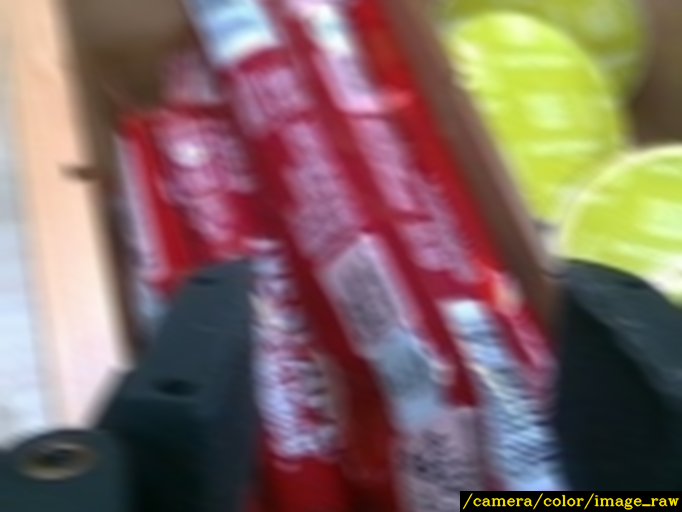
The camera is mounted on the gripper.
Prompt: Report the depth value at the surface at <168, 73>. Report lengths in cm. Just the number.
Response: 21.2

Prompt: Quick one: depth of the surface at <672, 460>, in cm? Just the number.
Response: 7.1

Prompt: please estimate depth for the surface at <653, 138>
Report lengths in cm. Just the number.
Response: 21.4

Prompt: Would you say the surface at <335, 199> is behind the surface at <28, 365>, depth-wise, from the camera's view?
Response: No.

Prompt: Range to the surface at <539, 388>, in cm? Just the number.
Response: 12.8

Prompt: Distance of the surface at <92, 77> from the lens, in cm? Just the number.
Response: 20.3

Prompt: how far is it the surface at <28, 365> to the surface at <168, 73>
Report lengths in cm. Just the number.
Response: 8.2

